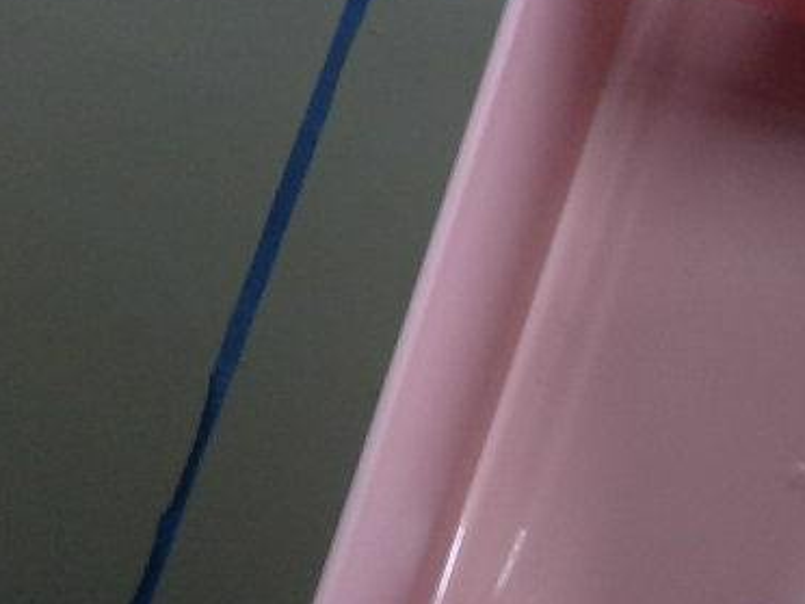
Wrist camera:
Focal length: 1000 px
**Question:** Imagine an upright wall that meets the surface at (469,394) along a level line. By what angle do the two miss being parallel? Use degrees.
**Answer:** 5 deg

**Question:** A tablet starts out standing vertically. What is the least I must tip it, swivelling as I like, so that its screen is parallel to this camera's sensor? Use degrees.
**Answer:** 69 deg

